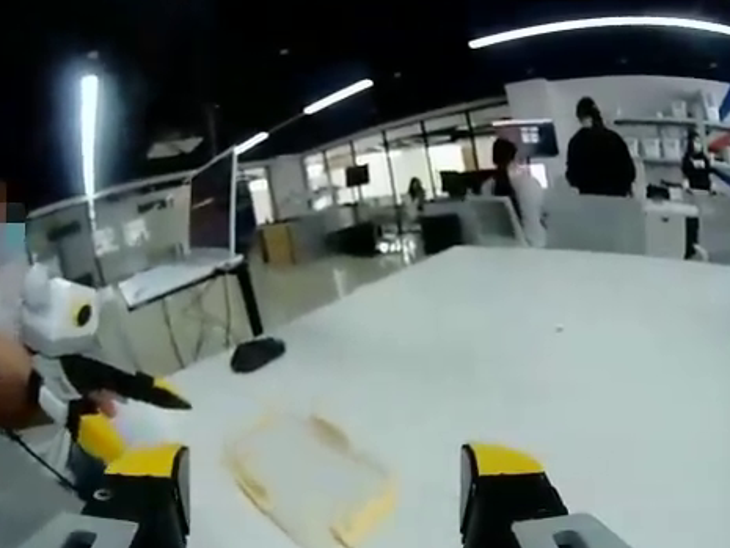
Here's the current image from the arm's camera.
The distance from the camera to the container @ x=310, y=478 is 10.5 inches.
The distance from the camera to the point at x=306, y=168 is 214.9 inches.
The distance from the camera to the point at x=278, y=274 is 195.5 inches.
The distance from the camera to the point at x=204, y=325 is 36.9 inches.
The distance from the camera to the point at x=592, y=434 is 9.8 inches.
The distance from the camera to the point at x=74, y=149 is 119.2 inches.
